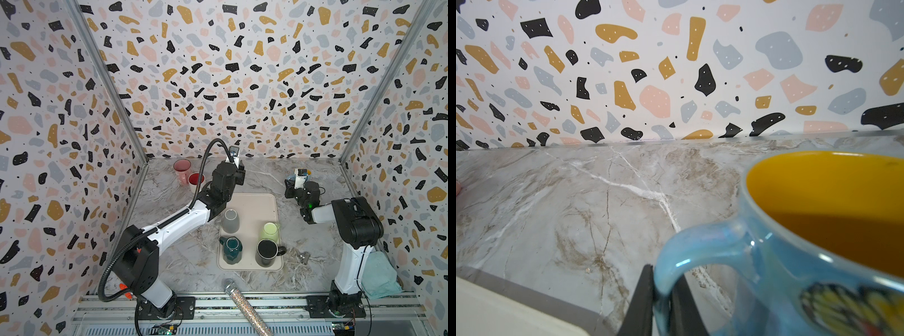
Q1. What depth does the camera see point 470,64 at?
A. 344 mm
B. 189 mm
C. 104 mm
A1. A. 344 mm

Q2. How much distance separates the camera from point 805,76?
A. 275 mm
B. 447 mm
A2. A. 275 mm

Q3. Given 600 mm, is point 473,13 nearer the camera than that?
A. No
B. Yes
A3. B. Yes

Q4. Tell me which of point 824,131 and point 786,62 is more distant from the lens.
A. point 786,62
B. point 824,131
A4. B. point 824,131

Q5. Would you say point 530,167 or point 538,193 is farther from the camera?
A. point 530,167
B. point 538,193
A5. A. point 530,167

